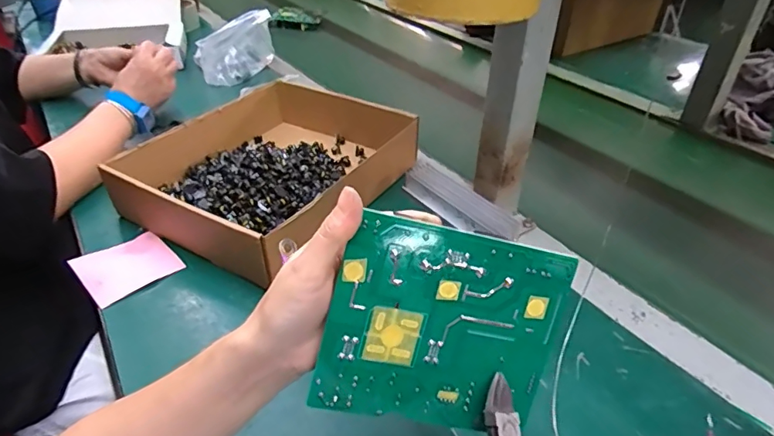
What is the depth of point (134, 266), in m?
0.502
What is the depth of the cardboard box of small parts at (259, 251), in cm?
61.2
